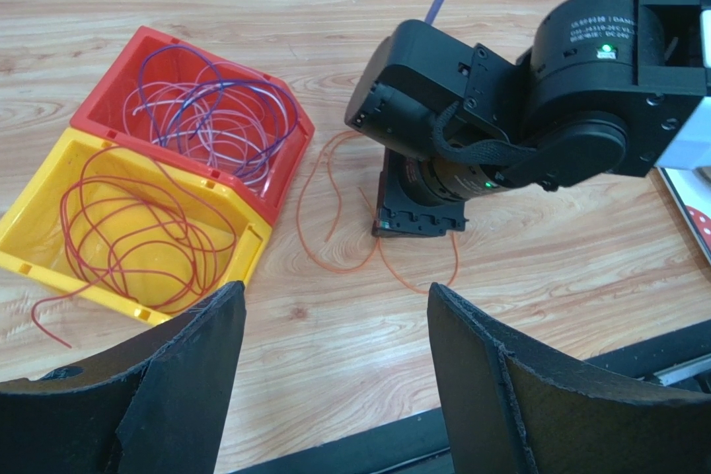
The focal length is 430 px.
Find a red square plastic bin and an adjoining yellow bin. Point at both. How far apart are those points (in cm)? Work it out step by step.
Red square plastic bin: at (108, 118), depth ≈ 37.3 cm
Adjoining yellow bin: at (22, 246), depth ≈ 31.9 cm
Difference across the image ≈ 11.7 cm
Depth difference = 37.3 − 31.9 = 5.4 cm
Distance = √(difference across the image² + depth difference²) = √(11.7² + 5.4²) = 12.9 cm
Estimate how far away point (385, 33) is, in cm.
55.5
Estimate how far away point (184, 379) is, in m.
0.090
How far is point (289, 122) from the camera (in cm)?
42.6
